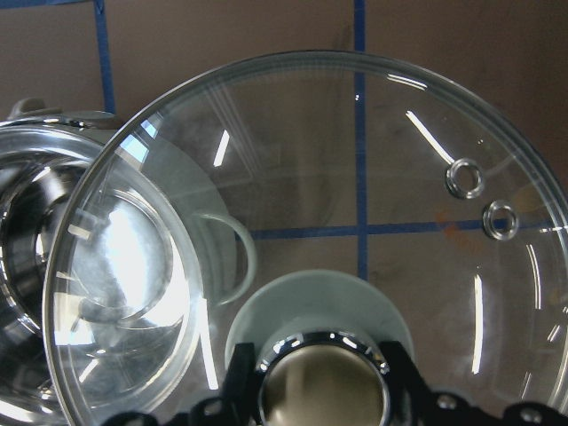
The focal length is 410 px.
**Question:** Give me the range from the camera to the spot at (x=554, y=412). Measure in inches.
**Answer:** 4.1 inches

**Question:** Give me the range from the camera to the spot at (x=22, y=122). Measure in inches.
**Answer:** 11.1 inches

**Question:** Give me the range from the camera to the spot at (x=516, y=150). Measure in inches.
**Answer:** 7.2 inches

**Question:** Give me the range from the camera to the spot at (x=430, y=83). Measure in inches.
**Answer:** 7.2 inches

**Question:** Give me the range from the camera to the spot at (x=155, y=185). Measure in inches.
**Answer:** 8.4 inches

